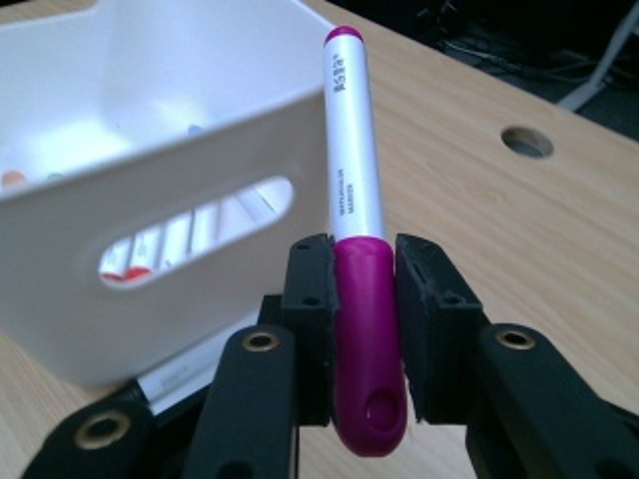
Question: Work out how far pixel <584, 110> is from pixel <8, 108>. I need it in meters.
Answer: ~1.819 m

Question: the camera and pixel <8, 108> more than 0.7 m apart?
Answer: no

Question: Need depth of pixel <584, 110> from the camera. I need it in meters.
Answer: ~1.607 m

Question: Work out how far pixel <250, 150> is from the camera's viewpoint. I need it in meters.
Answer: ~0.158 m

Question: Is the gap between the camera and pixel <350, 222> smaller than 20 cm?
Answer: yes

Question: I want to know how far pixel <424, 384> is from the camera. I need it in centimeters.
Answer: ~7.6 cm

